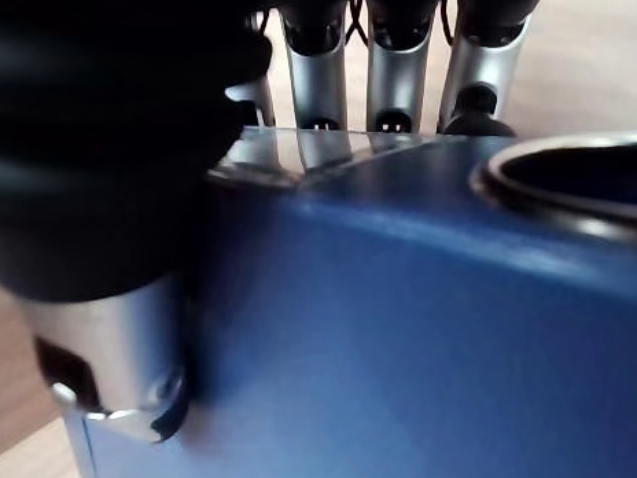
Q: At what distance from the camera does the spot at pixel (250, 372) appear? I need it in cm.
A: approximately 7.9 centimeters
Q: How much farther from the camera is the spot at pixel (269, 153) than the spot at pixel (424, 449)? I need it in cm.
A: approximately 2.4 centimeters
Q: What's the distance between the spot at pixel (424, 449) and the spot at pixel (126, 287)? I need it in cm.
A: approximately 5.2 centimeters
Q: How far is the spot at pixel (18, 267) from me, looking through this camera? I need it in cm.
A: approximately 6.3 centimeters
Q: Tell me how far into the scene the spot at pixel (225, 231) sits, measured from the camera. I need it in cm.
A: approximately 7.4 centimeters
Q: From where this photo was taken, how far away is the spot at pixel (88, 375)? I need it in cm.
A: approximately 7.5 centimeters
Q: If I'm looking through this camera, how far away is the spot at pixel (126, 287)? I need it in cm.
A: approximately 6.9 centimeters
